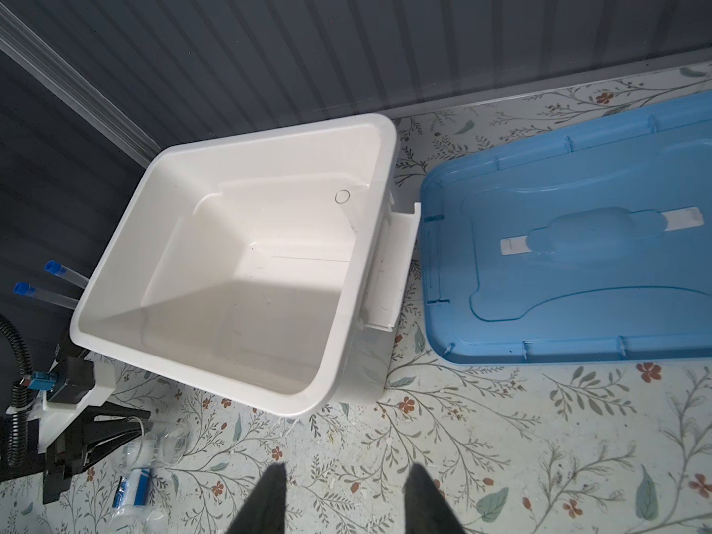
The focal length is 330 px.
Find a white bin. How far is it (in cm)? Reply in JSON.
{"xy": [244, 291], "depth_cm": 50.4}
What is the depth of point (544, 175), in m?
0.377
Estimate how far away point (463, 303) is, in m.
0.359
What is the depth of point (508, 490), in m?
0.289
